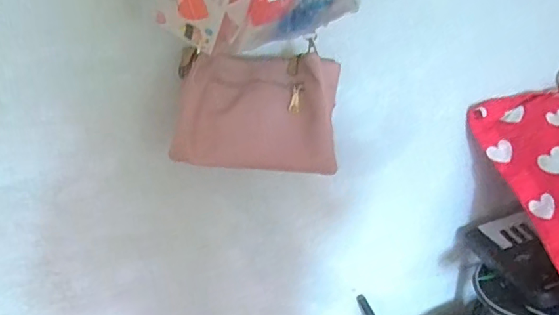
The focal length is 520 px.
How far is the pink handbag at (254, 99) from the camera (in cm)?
72.0
